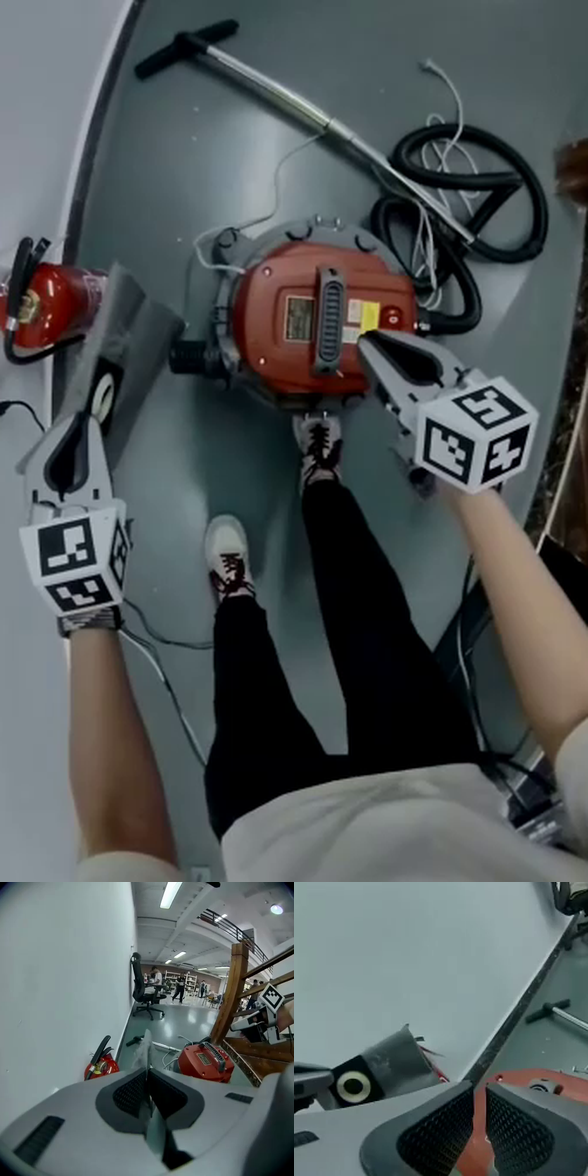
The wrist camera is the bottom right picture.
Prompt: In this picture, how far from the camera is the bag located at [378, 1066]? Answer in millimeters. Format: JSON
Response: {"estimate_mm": 327}

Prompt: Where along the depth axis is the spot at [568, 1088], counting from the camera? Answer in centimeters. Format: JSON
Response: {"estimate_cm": 18.7}

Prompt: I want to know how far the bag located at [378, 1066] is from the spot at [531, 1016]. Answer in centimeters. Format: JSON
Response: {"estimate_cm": 80.5}

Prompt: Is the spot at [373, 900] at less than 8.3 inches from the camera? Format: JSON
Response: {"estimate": false}

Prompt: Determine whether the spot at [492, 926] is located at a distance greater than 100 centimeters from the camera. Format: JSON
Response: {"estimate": false}

